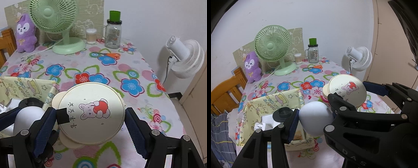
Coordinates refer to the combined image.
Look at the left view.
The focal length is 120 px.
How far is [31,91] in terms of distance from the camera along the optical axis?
0.813 feet

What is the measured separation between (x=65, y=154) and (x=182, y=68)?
0.739 metres

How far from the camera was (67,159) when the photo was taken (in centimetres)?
20.0

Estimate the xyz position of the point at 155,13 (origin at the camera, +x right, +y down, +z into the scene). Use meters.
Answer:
(0.338, -0.431, 0.569)

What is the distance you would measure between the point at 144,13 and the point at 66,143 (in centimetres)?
73.0

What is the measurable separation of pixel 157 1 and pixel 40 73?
0.748m

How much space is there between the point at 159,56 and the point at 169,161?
0.776 m

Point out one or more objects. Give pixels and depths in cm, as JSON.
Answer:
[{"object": "yellow box", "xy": [20, 86], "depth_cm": 23.9}, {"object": "round cream case", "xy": [95, 99], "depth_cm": 12.5}, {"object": "egg", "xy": [27, 116], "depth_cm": 10.6}]

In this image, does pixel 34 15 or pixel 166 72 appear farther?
pixel 166 72

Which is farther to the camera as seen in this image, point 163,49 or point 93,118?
point 163,49

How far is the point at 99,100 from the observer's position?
12.4cm

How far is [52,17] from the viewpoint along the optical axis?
0.342m

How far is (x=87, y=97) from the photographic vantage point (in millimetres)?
126

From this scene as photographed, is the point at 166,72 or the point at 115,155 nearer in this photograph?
the point at 115,155

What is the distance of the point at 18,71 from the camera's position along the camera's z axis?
393 mm

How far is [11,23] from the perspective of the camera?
457mm

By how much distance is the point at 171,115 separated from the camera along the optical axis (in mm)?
296

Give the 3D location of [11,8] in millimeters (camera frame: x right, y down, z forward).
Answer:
(-515, -437, 394)
